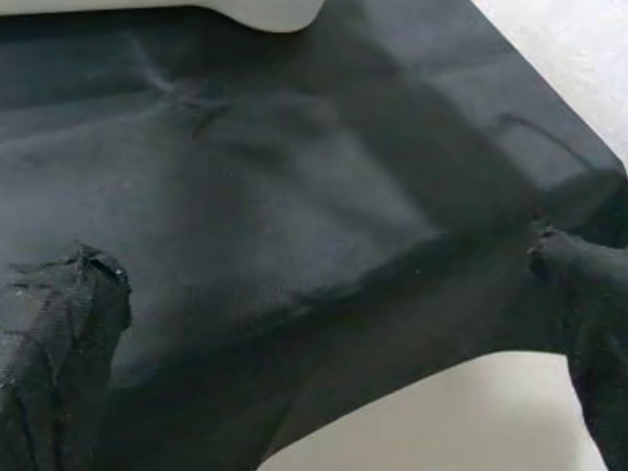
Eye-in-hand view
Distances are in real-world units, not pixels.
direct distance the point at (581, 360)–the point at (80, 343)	66 mm
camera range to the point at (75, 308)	80 mm
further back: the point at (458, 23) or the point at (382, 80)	The point at (458, 23)
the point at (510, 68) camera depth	347 mm
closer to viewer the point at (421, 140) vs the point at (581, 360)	The point at (581, 360)
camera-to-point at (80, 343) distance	82 mm
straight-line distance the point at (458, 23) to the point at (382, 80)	96 mm
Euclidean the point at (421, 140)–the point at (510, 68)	107 mm
